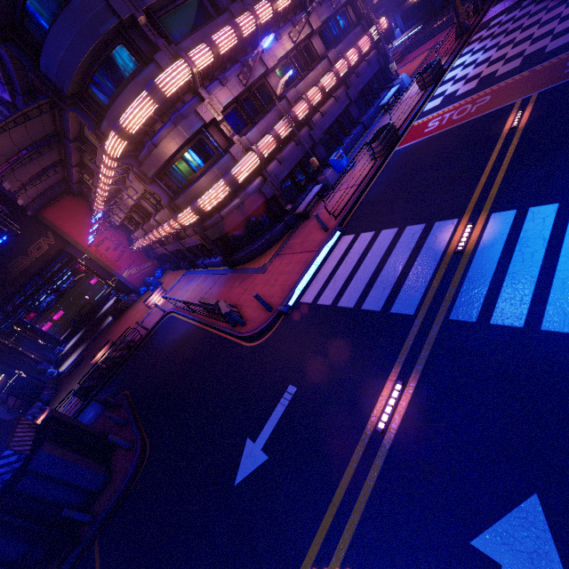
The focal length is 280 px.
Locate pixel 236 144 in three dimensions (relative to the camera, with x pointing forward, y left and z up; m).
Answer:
(14.60, 2.49, 7.19)

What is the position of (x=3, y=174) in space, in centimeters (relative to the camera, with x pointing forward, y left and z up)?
(1688, 1669, 651)

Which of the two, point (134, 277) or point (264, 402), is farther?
point (134, 277)

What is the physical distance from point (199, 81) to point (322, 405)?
14.8 m

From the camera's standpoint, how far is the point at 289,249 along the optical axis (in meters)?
15.2

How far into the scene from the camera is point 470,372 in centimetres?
573

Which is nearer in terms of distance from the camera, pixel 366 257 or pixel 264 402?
pixel 264 402

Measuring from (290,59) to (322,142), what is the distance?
16.9 feet

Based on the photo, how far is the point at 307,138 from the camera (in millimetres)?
17656

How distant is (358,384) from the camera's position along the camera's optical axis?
23.6ft

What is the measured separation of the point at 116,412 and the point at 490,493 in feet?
54.7

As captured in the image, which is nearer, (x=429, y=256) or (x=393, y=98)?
(x=429, y=256)

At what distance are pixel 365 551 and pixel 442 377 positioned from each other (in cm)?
346

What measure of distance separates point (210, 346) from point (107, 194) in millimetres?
15804

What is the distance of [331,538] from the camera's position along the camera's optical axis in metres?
5.34

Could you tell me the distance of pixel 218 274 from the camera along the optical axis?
2025 cm

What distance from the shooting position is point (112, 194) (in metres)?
21.7

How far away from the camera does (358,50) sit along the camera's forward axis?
18812 millimetres

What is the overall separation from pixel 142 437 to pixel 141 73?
15770 millimetres

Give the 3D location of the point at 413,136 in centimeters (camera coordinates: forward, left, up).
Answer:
(1537, -699, 800)

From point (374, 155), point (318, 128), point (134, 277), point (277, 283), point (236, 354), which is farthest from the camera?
point (134, 277)

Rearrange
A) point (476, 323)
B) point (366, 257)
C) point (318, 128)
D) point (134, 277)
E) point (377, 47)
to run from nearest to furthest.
1. point (476, 323)
2. point (366, 257)
3. point (318, 128)
4. point (377, 47)
5. point (134, 277)

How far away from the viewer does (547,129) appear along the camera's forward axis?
9117mm
